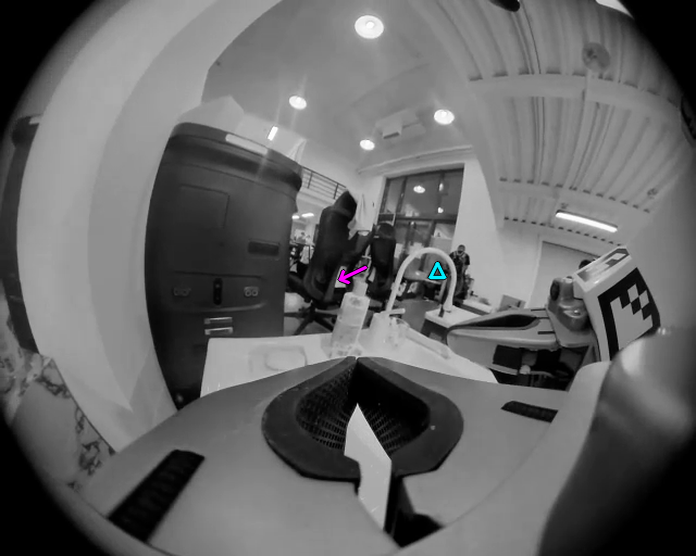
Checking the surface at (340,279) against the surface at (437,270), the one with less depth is the surface at (340,279).
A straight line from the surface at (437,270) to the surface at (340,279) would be 15 ft long.
